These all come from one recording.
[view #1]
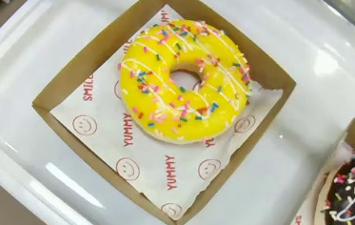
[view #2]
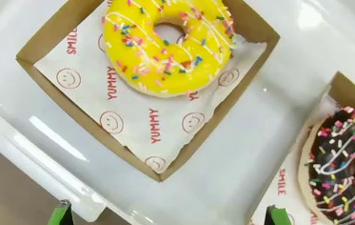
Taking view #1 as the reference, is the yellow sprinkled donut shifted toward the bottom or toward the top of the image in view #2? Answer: Toward the top
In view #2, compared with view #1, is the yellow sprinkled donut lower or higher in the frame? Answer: Higher
